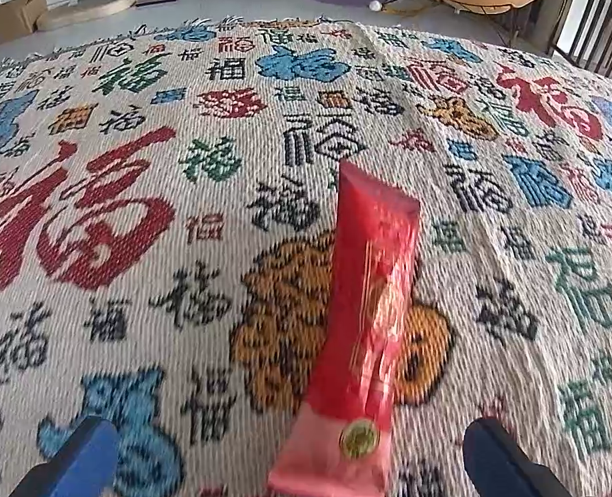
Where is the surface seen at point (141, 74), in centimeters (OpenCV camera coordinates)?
(-13.1, -14.6, 29.7)

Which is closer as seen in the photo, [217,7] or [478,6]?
[478,6]

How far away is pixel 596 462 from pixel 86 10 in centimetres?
261.6

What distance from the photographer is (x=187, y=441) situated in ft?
0.426

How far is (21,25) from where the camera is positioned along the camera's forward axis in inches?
68.64

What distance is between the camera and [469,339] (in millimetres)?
164

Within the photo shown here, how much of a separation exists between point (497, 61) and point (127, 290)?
1.358ft

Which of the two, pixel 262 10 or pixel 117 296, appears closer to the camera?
pixel 117 296

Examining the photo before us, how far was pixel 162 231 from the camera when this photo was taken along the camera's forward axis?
0.624ft

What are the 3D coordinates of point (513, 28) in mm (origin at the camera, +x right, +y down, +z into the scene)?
(1209, -1329, 1938)

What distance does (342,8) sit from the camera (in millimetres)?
1867

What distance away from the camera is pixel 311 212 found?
20.4 cm

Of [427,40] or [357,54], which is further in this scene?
[427,40]

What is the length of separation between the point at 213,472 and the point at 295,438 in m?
0.036

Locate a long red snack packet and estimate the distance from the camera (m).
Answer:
[367,349], 0.128 m

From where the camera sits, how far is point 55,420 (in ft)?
0.419

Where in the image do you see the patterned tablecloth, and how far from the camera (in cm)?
(149, 257), 17.9 cm

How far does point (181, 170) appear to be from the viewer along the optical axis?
218mm

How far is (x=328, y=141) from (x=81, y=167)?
0.150 meters
